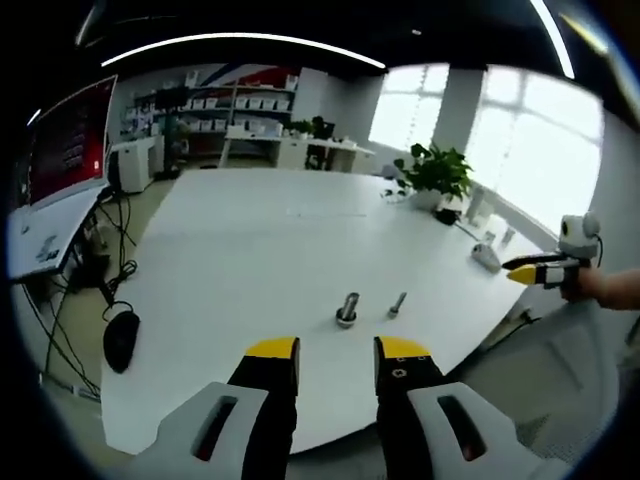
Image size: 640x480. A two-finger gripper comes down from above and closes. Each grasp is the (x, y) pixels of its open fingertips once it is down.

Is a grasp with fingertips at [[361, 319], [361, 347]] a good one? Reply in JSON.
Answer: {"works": false, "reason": "misses"}

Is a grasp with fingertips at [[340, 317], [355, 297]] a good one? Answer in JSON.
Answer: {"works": true}

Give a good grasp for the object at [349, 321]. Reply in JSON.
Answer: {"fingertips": [[332, 304], [365, 309]]}

